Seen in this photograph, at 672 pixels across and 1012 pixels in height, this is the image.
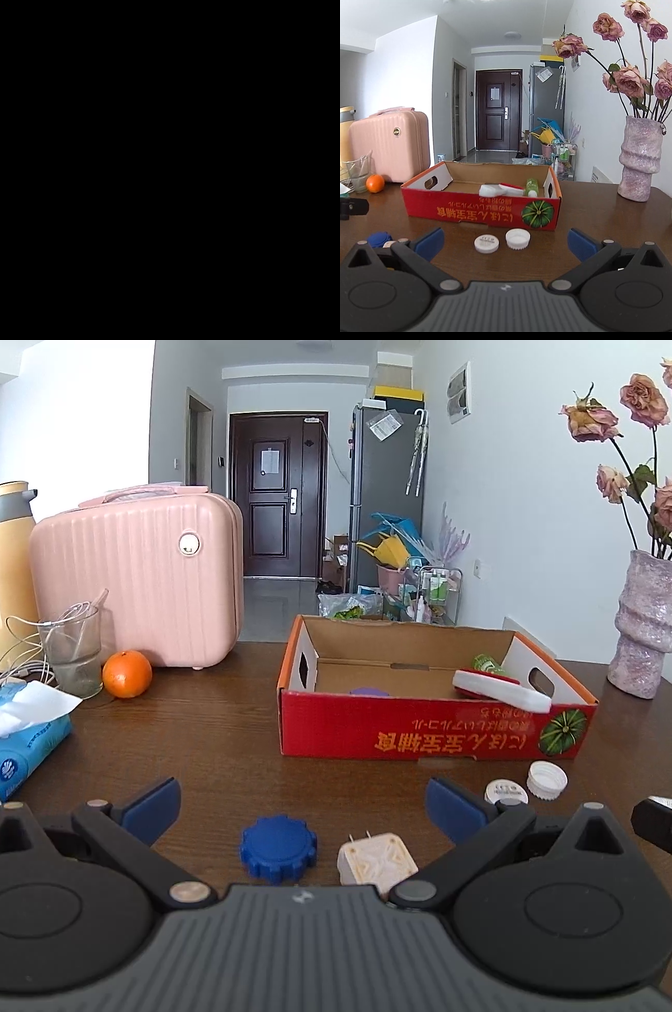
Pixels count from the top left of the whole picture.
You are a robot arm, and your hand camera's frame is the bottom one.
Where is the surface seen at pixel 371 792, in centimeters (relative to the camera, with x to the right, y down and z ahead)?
(3.1, 9.9, 32.0)

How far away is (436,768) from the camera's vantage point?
35.3cm

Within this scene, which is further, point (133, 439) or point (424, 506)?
point (424, 506)

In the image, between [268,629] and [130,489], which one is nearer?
[130,489]

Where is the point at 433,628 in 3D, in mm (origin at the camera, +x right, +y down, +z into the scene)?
(138, -67, 537)

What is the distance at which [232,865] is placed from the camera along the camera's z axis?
23.8 cm

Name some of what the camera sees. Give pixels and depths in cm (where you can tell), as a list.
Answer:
- white plug adapter (376,860): 21.6 cm
- yellow thermos (1,572): 40.8 cm
- blue gear-shaped cap (278,848): 23.7 cm
- glass (71,649)
- dark wooden tabletop (214,732): 38.4 cm
- pink suitcase (141,578): 43.3 cm

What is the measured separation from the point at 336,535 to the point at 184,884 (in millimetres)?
4717

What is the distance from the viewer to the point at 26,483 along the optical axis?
41.8cm

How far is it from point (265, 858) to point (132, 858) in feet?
0.61

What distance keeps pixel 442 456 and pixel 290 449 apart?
250.8 cm

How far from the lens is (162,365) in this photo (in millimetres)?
1938

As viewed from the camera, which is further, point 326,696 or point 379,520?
point 379,520

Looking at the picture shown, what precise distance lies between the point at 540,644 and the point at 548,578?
0.775 feet

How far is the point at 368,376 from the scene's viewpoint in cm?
341.1

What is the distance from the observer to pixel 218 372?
3192mm

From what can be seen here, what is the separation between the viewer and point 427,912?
2.20 inches

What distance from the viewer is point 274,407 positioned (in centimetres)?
373.8
